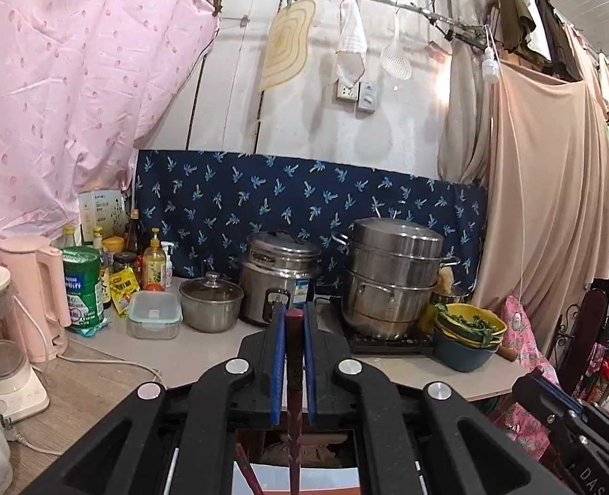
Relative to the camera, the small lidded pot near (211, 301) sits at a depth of 739 mm.
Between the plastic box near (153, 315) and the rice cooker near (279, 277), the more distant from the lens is the rice cooker.
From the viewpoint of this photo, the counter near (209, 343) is 708 mm away.
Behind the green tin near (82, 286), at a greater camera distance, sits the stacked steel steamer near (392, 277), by 196 mm.
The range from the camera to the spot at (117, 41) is 578 mm.
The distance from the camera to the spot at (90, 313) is 568 mm.
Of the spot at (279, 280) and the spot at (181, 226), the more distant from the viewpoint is the spot at (181, 226).
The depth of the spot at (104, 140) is 710 mm.
